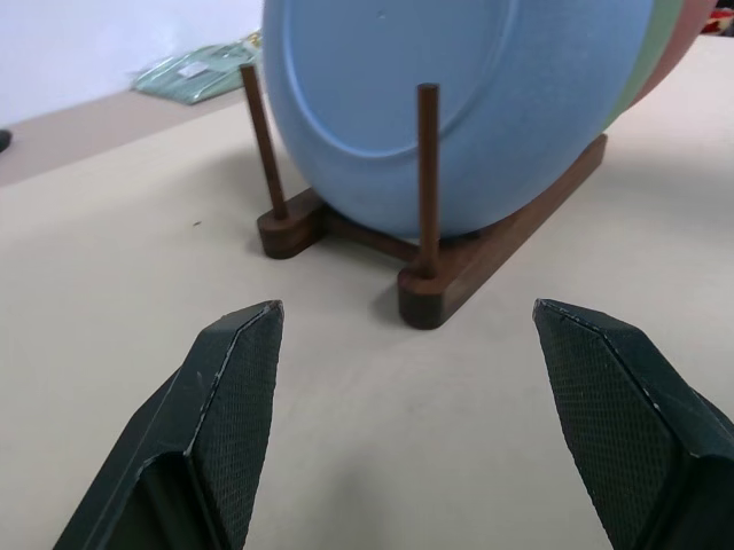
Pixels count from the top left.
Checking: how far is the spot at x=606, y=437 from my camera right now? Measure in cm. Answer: 7.4cm from the camera.
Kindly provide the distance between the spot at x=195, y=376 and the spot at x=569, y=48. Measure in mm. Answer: Somewhere around 153mm.
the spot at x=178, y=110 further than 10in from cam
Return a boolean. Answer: True
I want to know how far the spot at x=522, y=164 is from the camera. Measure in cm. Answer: Roughly 17.3cm.
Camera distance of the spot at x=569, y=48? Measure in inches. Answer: The spot at x=569, y=48 sits about 5.8in away.
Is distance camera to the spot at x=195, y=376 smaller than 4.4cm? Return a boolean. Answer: False
